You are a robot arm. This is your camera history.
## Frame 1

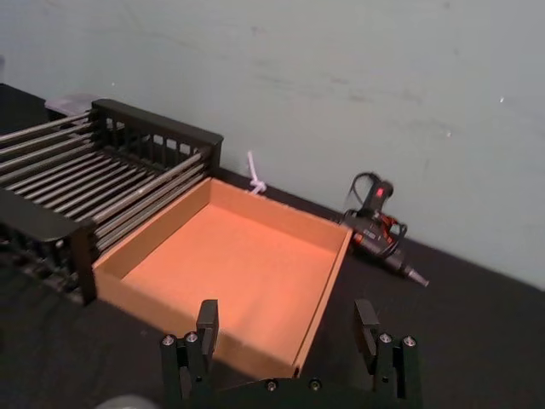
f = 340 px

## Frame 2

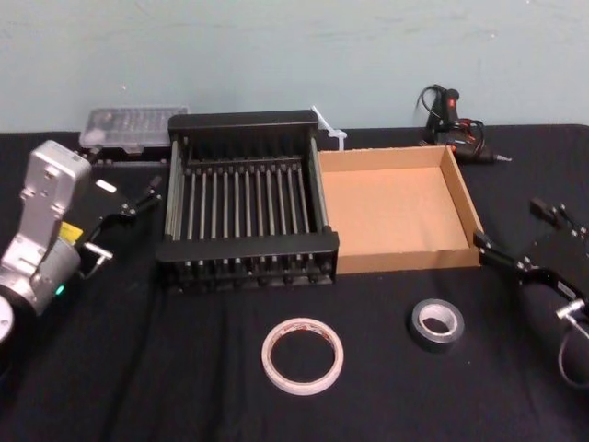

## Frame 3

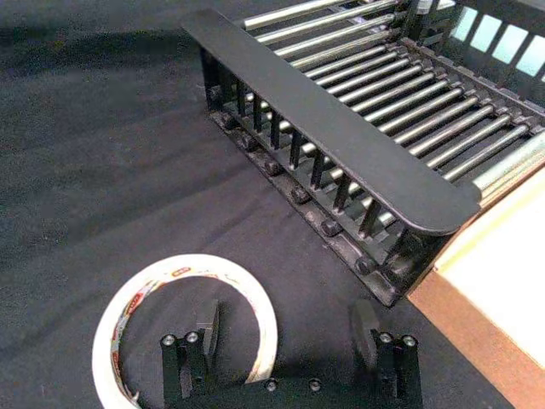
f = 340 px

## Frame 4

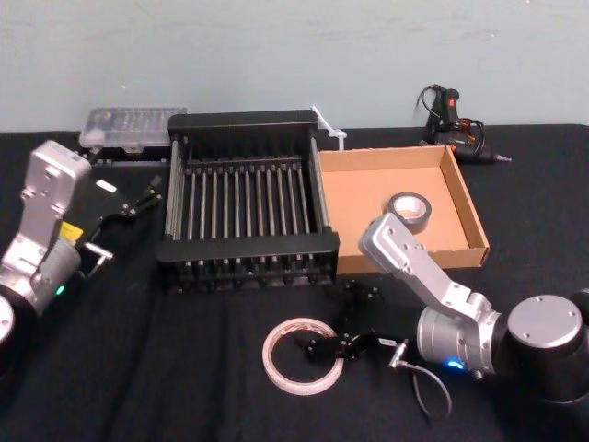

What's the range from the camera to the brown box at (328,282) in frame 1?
0.323 meters
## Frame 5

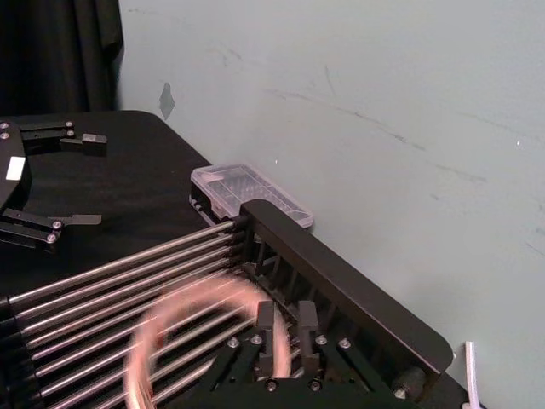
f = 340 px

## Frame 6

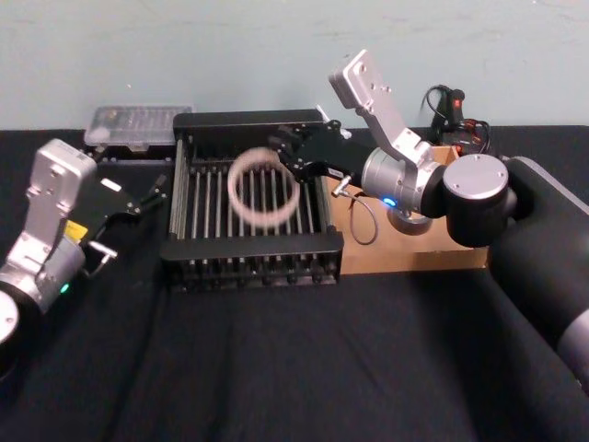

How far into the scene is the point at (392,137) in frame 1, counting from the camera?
0.437 meters
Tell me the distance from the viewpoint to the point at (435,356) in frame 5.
0.218 meters
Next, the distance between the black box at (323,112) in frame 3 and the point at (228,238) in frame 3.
0.100 meters
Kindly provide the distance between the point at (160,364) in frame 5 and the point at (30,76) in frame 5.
0.873 meters
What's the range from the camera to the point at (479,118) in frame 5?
0.249 meters
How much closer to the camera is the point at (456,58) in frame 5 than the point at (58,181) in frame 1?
0.181 meters
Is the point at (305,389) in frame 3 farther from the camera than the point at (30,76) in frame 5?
No
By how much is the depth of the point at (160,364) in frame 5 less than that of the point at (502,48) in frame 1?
0.084 meters
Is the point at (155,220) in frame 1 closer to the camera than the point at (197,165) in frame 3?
No
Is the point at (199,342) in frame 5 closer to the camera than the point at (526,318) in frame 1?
Yes
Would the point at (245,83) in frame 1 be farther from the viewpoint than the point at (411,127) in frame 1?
Yes
